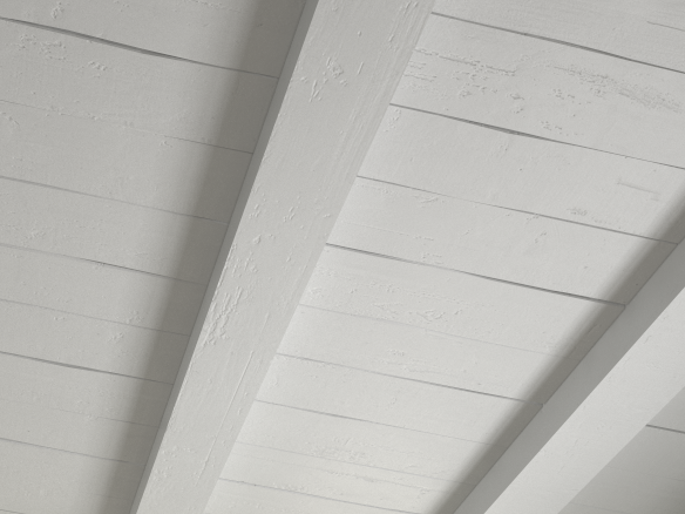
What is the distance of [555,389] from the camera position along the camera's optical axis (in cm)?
247

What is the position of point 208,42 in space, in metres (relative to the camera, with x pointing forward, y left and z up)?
(1.77, 0.23, 0.36)

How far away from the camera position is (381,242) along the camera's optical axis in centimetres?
212

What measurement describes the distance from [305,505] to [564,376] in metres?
0.82

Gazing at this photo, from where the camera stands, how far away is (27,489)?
2.77 metres

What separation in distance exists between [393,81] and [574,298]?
0.76 metres

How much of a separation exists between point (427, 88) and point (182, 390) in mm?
883

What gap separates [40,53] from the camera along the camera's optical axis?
176 centimetres

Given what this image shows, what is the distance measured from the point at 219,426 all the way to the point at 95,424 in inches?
14.5

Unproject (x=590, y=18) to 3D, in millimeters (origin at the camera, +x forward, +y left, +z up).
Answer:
(1778, -387, 376)

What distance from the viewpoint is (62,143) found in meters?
1.91

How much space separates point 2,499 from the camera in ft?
9.19

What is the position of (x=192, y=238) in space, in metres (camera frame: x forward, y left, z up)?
(2.09, 0.30, 0.04)

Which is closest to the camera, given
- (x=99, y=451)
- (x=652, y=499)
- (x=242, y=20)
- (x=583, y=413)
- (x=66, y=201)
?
(x=242, y=20)

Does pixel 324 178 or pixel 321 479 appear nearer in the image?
pixel 324 178

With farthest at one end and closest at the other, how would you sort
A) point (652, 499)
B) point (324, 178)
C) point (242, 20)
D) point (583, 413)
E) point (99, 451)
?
point (652, 499) → point (99, 451) → point (583, 413) → point (324, 178) → point (242, 20)

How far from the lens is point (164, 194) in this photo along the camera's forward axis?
2.01m

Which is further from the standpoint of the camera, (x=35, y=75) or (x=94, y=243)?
(x=94, y=243)

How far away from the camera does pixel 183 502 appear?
2.64 m

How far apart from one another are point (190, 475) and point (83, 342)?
18.8 inches

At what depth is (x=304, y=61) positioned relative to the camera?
1.69 meters

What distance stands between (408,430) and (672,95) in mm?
1051

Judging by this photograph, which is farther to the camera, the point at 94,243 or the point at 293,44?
the point at 94,243
